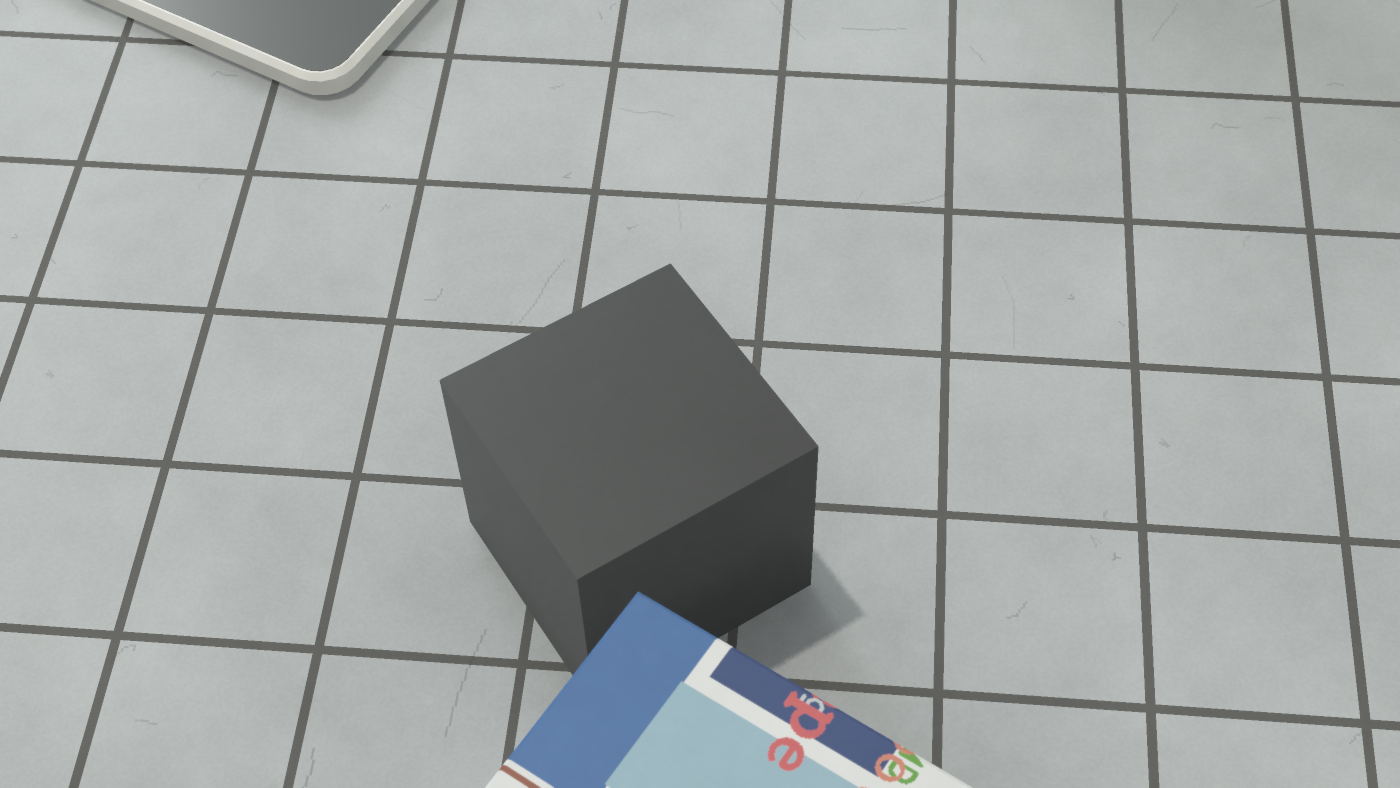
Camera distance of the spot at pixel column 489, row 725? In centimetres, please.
It's about 41 centimetres away.
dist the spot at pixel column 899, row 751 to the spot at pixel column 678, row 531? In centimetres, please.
About 7 centimetres, straight-line.
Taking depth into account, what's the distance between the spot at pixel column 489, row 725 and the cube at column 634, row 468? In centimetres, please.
Just about 7 centimetres.
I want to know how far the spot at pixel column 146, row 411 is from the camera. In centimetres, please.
Depth: 45 centimetres.
